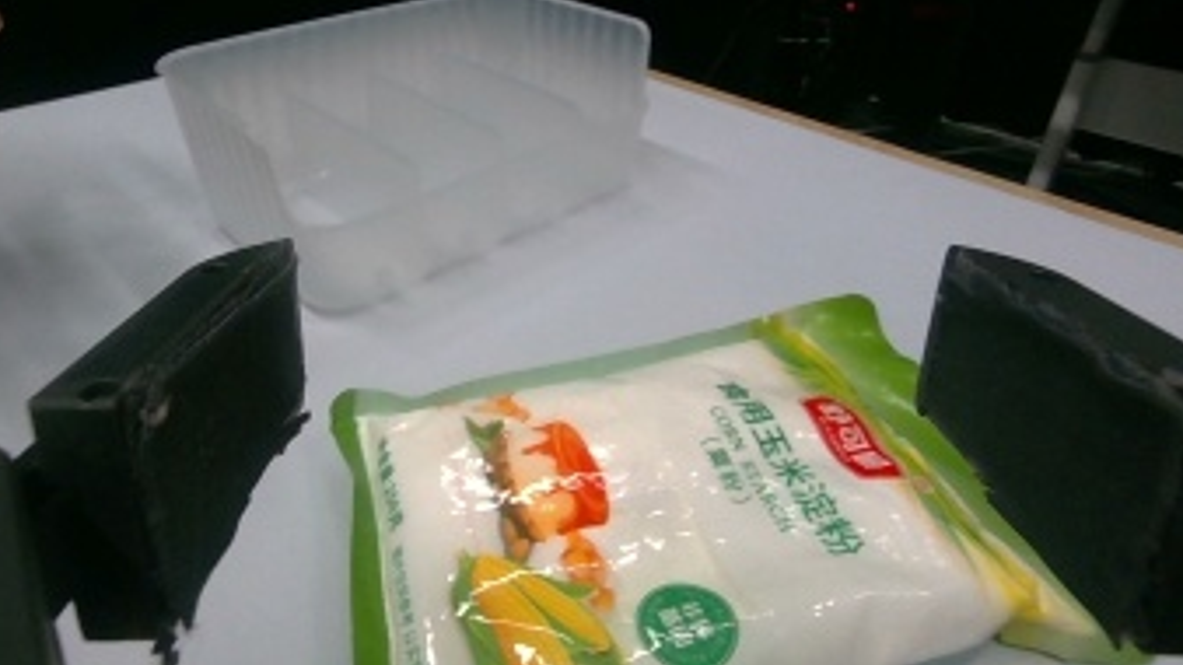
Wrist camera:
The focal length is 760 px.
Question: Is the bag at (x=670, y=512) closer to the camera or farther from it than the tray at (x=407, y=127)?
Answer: closer

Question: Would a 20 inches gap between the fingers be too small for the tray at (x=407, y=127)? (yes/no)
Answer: no

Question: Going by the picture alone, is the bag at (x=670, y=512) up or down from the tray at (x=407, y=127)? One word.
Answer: down

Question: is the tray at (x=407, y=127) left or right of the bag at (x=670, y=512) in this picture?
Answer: left

